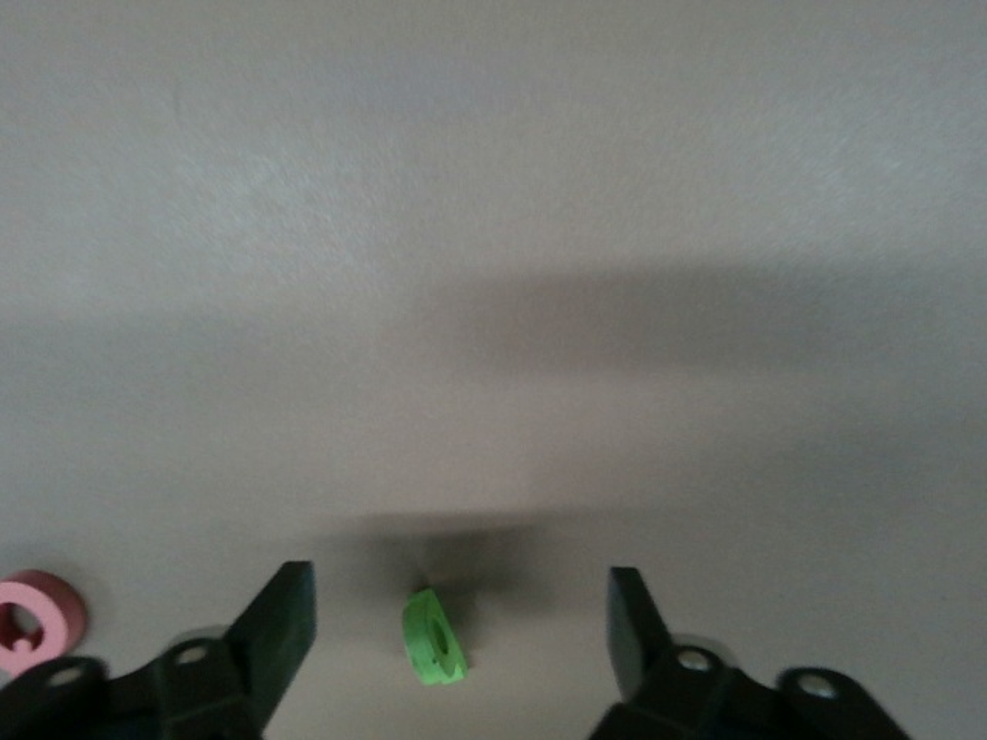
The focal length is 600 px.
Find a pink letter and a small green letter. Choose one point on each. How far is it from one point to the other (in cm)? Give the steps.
Pink letter: at (33, 617), depth: about 19.8 cm
Small green letter: at (434, 635), depth: about 18.5 cm
Gap in the image plane: about 13.5 cm
Depth gap = 19.8 - 18.5 = 1.3 cm
Total distance = sqrt(gap in the image plane^2 + depth gap^2) = sqrt(13.5^2 + 1.3^2) = 13.6 cm
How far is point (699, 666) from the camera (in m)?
0.106
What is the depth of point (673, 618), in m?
0.195
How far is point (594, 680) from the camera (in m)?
0.199
